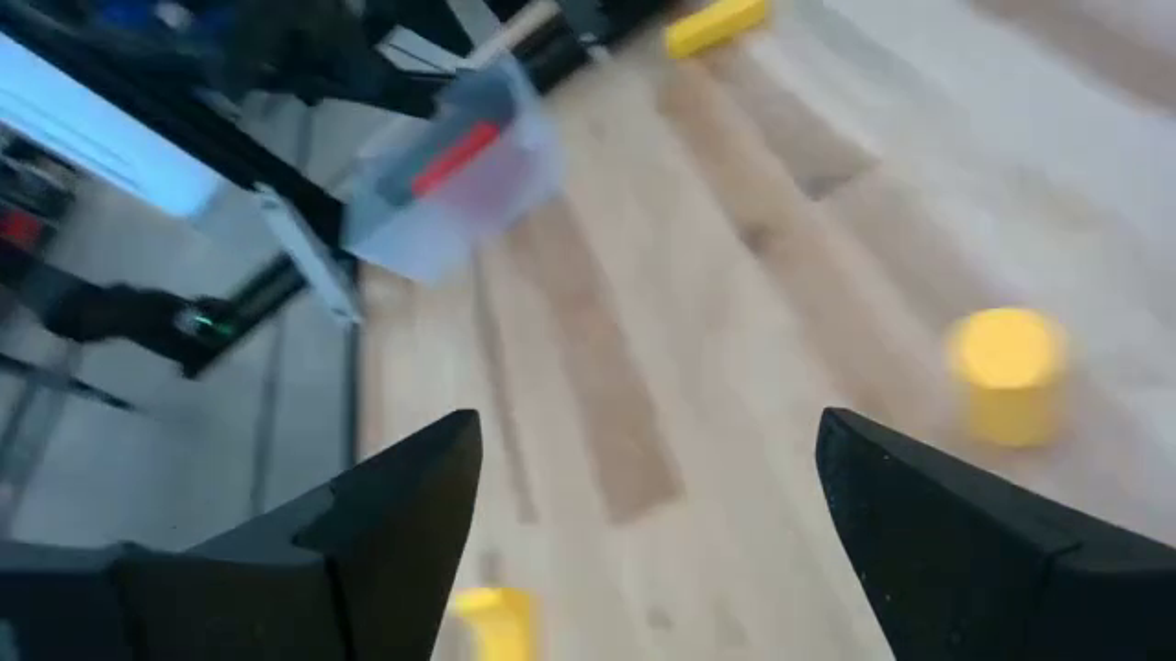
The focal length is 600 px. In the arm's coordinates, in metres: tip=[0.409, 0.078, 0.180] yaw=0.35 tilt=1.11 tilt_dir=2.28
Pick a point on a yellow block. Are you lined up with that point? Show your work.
Yellow block: at (1006, 346)
Where the gripper would land if it went straight down: (894, 612)
Gap right in the picture: about 0.068 m
Gap up in the picture: about 0.063 m
Picture right, in the arm's axes = (cos(yaw), sin(yaw)) = (cos(0.35), sin(0.35)) = (0.939, 0.343)
Picture up, in the arm's axes = (-sin(yaw), cos(yaw)) = (-0.343, 0.939)
Move = gap right * picture right + gap up * picture up = 0.068 * (0.939, 0.343) + 0.063 * (-0.343, 0.939) = (0.042, 0.082) m
Target = tip + move = (0.409, 0.078) + (0.042, 0.082) = (0.451, 0.160) m
Distance to move = sqrt(0.042^2 + 0.082^2) = 0.092 m
Lined up (within 0.02 m)? 0.092 >= 0.02, so no
